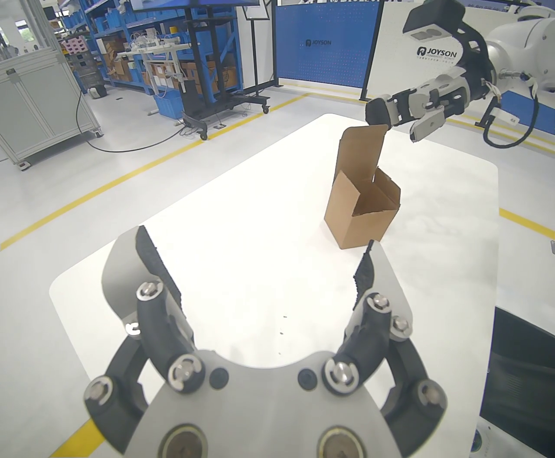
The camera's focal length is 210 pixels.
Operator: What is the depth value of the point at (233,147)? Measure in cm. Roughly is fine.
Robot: 201 centimetres
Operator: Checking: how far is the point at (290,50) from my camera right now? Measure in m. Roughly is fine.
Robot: 3.06 metres
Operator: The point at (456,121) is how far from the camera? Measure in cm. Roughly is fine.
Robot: 224 centimetres
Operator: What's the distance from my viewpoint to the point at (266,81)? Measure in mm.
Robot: 3412 millimetres
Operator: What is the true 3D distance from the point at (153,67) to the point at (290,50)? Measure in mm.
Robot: 2071 millimetres
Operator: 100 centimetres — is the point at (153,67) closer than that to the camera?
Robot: no
